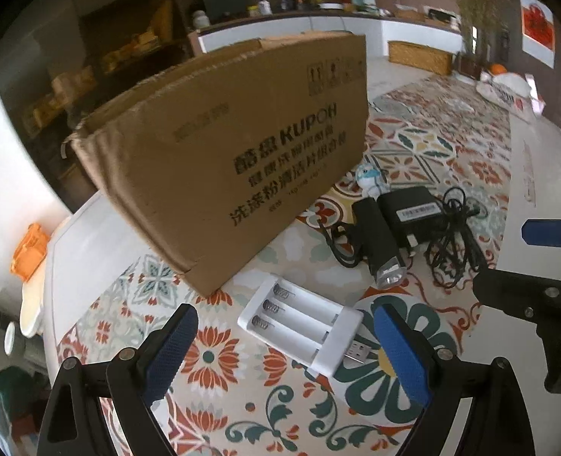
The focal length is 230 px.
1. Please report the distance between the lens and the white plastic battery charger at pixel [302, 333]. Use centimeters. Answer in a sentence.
The z-distance from the camera to the white plastic battery charger at pixel [302, 333] is 14.4 cm.
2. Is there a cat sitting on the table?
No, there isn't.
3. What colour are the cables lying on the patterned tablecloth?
Black
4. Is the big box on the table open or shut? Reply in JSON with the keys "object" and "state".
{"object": "big box", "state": "open"}
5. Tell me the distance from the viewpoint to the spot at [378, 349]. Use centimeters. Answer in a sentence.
The distance between the lens and the spot at [378, 349] is 13.0 cm.
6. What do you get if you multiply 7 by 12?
Multiplying 7 by 12 gives 84.
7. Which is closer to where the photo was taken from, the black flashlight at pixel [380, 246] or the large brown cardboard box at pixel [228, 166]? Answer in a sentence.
Looking at the black flashlight at pixel [380, 246] and the large brown cardboard box at pixel [228, 166], the camera sits closer to the large brown cardboard box.
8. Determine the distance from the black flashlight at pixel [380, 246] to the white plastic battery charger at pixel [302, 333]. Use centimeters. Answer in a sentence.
The direct distance between the black flashlight at pixel [380, 246] and the white plastic battery charger at pixel [302, 333] works out to 8.0 cm.
